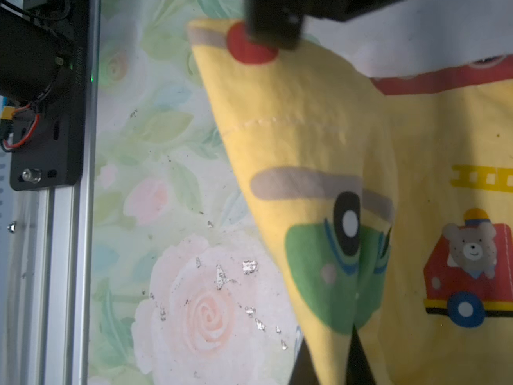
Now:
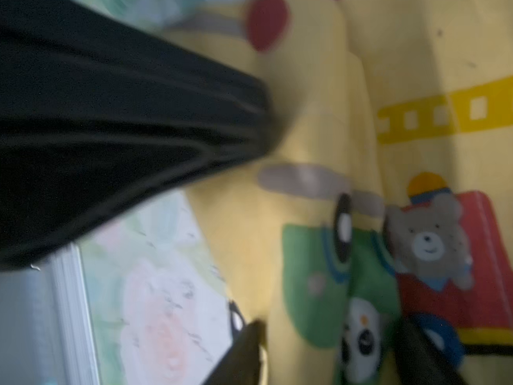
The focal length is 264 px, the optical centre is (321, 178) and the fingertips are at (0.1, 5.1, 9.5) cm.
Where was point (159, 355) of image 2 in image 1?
[194, 328]
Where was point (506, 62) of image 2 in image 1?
out of view
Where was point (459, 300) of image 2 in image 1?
[486, 284]
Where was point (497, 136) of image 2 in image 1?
out of view
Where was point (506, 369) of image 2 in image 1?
[507, 324]
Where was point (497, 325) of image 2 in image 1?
[506, 299]
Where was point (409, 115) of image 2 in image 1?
[473, 173]
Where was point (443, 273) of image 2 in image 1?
[479, 268]
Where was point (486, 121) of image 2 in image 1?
out of view
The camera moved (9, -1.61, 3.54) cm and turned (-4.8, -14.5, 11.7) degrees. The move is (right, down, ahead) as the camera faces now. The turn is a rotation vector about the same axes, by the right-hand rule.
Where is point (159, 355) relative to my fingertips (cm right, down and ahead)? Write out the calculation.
In image 1: (194, 328)
Lens distortion: small
With the camera's turn undone = (194, 328) rotated by (4.8, 14.5, -11.7) degrees = (298, 305)
Shift in x = 298 − 159 = 139 px
Pixels from centre = 298 − 321 = -23 px
Depth = (focal length × move right − pixels from centre × move ahead) / shift = (264 × 9 − (-23) × 3.54) / 139 = (2376 − (-81.42)) / 139 = 2457.42 / 139 = 17.7 cm
Right of the camera ≈ -10.9 cm
Down from the camera ≈ 11.1 cm
Offset = (right, down, depth) − fingertips = (-10.9, 11.1, 17.7) − (0.1, 5.1, 9.5) = (-11.0, 6.0, 8.2) cm
Between the fingers? no
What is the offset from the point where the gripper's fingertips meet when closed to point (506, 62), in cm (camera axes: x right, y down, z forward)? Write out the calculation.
In image 1: out of view, so can't triangulate
Depth ≈ 7.7 cm
Right of the camera ≈ 5.4 cm
Down from the camera ≈ -3.2 cm
Offset = (right, down, depth) − fingertips = (5.4, -3.2, 7.7) − (0.1, 5.1, 9.5) = (5.3, -8.3, -1.8) cm
Between the fingers? no
